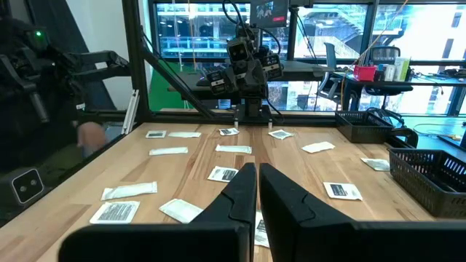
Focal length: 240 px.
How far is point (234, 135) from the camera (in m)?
0.659
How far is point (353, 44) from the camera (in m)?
2.335
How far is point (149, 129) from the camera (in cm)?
69.4
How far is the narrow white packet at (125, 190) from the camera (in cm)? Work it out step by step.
Physical size: about 9.0 cm
Edge pixels: (102, 194), (156, 186)
Apparent size = sqrt((156 - 102)^2 + (194 - 186)^2) = 55 px
Distance from the camera = focal length * physical size / apparent size = 240 * 9.0 / 55 = 39.3 cm
